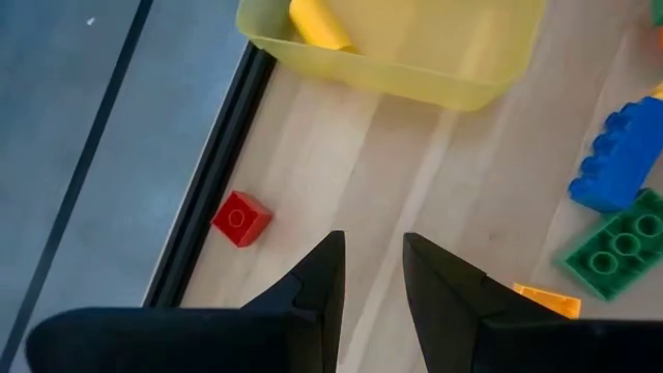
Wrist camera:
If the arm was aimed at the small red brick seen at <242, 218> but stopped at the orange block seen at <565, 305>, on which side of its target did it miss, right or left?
right
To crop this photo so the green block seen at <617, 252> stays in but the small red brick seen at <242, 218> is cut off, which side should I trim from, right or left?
left
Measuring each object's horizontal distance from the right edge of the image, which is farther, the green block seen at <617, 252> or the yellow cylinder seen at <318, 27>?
the yellow cylinder
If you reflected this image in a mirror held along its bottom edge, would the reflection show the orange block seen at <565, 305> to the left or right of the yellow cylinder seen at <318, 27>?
right
